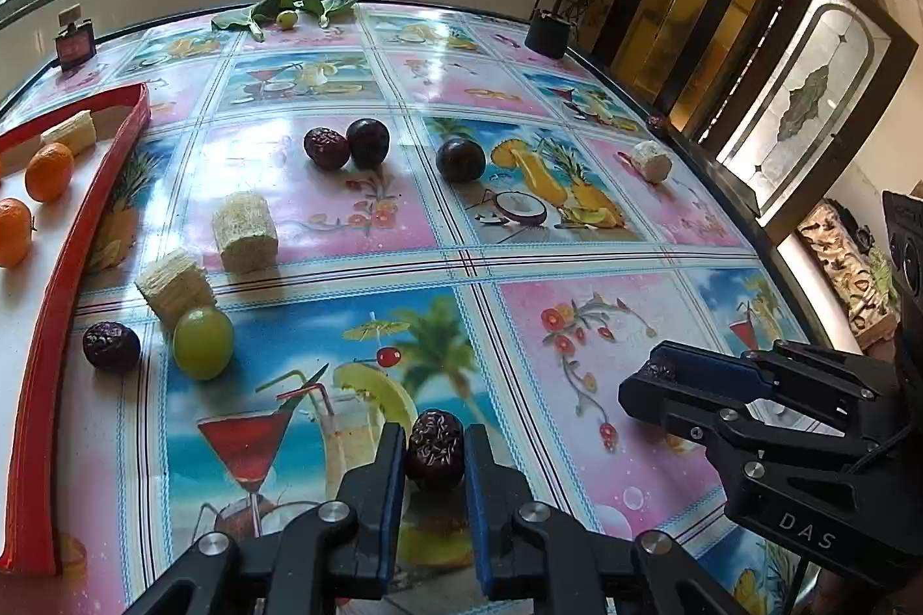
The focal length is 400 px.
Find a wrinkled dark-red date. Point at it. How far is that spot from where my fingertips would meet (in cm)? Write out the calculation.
Where the fingertips would meet: at (433, 436), depth ≈ 13.1 cm
Wrinkled dark-red date: at (436, 456), depth ≈ 11.2 cm
Forward = object depth − fingertip depth = 11.2 − 13.1 = -1.9 cm
Right of the fingertips ≈ 0.1 cm
Down from the fingertips ≈ 0.1 cm
Straight-line distance = √(forward² + right² + down²) = √((-1.9)² + 0.1² + 0.1²) = 1.9 cm
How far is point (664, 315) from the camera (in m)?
0.20
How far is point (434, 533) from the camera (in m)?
0.12
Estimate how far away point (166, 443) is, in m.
0.11
